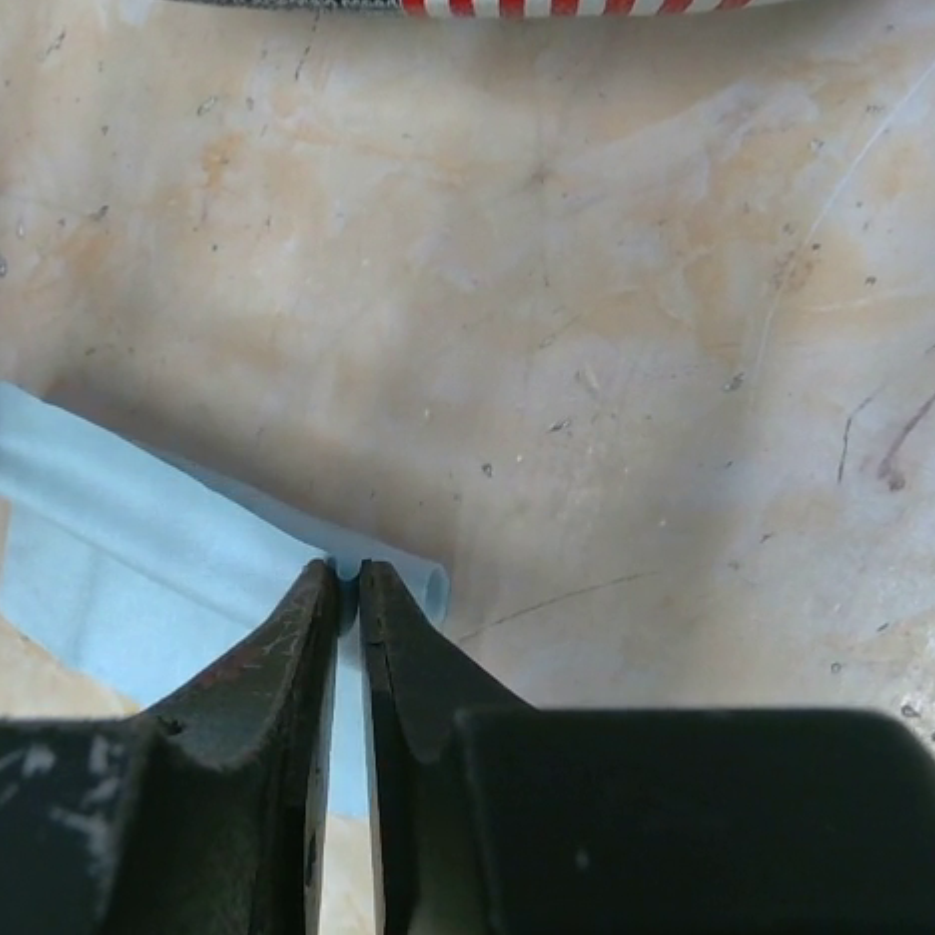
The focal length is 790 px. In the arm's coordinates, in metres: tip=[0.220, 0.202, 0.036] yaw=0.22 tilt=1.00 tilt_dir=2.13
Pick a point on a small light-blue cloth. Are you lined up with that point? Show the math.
Small light-blue cloth: at (146, 562)
Going straight down, the gripper lands at: (409, 566)
Offset right in the picture ≈ -0.056 m
Offset up in the picture ≈ 0.000 m
Picture right, in the arm's axes = (cos(yaw), sin(yaw)) = (cos(0.22), sin(0.22)) = (0.976, 0.218)
Picture up, in the arm's axes = (-sin(yaw), cos(yaw)) = (-0.218, 0.976)
Move = offset right × picture right + offset up × picture up = -0.056 × (0.976, 0.218) + 0.000 × (-0.218, 0.976) = (-0.055, -0.012) m
New position = tip + move = (0.220, 0.202) + (-0.055, -0.012) = (0.165, 0.190) m
Distance to move = √((-0.055)² + (-0.012)²) = 0.056 m
Lined up (within 0.02 m)? 0.056 ≥ 0.02, so no
